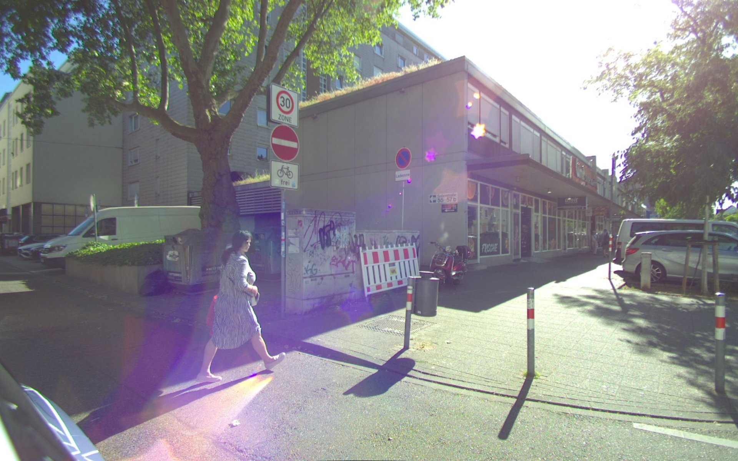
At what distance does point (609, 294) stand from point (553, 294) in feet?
3.88

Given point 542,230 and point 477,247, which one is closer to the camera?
point 477,247

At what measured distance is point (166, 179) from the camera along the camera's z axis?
27.8 metres

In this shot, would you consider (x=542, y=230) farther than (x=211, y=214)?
Yes

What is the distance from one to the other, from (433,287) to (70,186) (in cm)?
3347

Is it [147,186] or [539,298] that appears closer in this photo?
[539,298]

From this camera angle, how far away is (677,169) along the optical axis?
9341 mm

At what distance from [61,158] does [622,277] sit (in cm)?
3748

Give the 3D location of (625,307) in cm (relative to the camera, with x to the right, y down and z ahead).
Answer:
(486, 142, 709)

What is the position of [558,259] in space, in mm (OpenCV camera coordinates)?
(10515, 1562, 20660)

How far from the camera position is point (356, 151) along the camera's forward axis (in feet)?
53.3

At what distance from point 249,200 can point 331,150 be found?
21.8ft

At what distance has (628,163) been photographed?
1105 centimetres

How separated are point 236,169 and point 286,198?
1133cm

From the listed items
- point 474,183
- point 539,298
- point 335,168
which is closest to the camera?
point 539,298

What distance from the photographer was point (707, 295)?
347 inches

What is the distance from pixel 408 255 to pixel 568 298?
3.52 m

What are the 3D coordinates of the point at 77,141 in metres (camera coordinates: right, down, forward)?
(-23.18, -6.90, 31.11)

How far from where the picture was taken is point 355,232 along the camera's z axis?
306 inches

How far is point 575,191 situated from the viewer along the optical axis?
1943cm

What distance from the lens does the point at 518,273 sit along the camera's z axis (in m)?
12.4

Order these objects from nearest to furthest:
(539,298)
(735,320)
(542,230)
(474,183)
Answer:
(735,320)
(539,298)
(474,183)
(542,230)

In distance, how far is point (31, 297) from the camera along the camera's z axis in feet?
31.9
